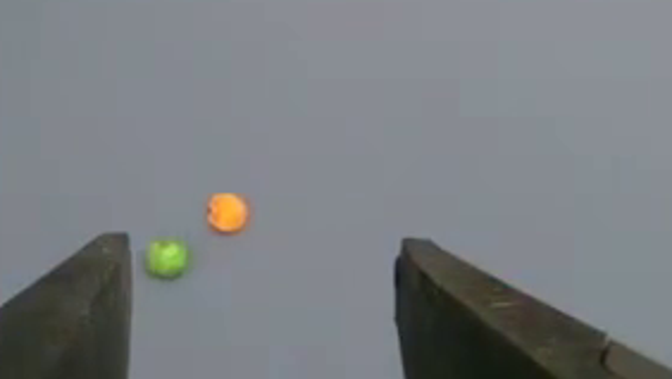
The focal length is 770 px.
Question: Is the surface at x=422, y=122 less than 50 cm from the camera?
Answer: yes

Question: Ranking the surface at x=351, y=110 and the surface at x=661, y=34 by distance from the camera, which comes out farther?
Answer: the surface at x=661, y=34

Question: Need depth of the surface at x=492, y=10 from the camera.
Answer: around 40.5 cm

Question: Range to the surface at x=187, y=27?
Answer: around 34.6 cm

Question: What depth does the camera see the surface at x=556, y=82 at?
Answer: around 39.1 cm

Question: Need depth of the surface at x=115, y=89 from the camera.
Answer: around 31.9 cm

